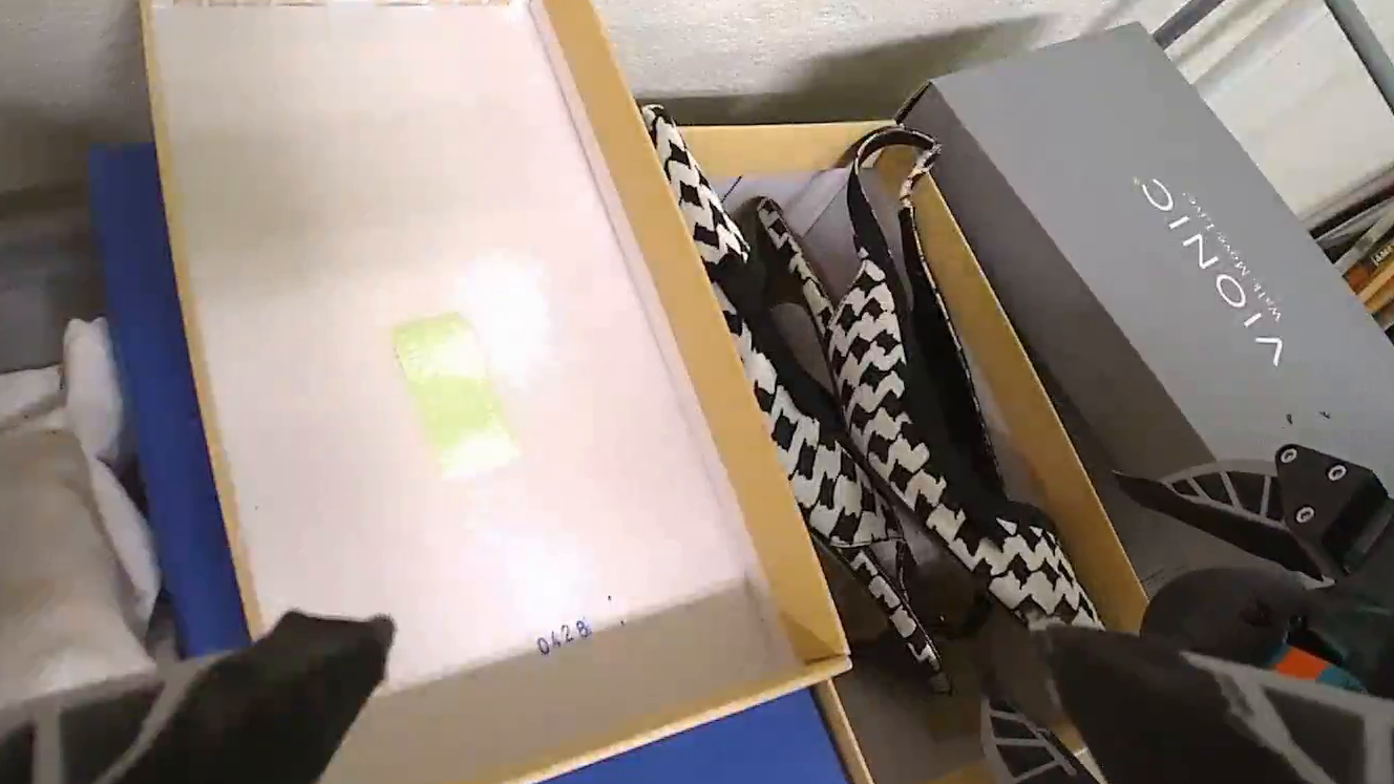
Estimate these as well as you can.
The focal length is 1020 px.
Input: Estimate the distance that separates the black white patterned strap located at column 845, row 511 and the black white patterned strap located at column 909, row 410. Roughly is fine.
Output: 2in
